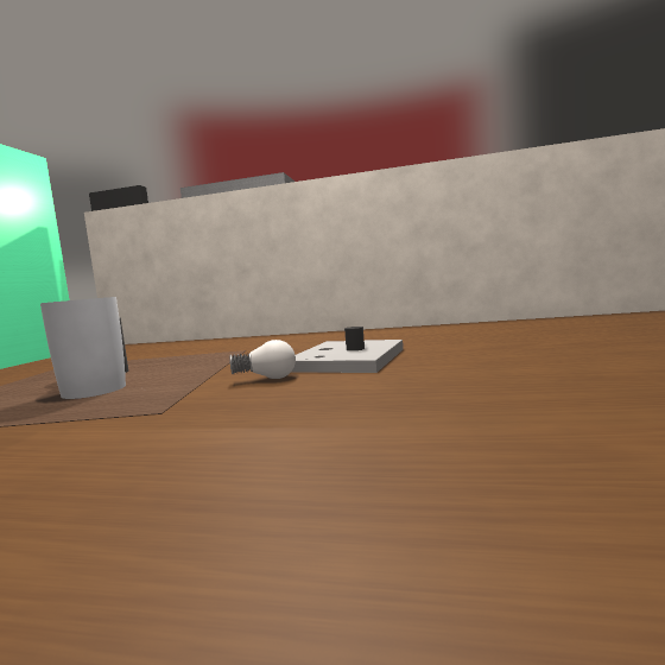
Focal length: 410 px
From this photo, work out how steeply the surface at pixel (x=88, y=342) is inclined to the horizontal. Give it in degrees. approximately 88 degrees
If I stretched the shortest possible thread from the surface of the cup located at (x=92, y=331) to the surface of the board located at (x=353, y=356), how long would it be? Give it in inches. approximately 8 inches
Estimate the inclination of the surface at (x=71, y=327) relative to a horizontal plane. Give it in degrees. approximately 89 degrees
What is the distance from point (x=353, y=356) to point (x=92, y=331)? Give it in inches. approximately 13 inches
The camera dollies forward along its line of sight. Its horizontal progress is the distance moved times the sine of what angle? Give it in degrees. approximately 83 degrees
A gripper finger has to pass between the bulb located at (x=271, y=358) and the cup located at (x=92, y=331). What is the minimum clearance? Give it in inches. approximately 6 inches
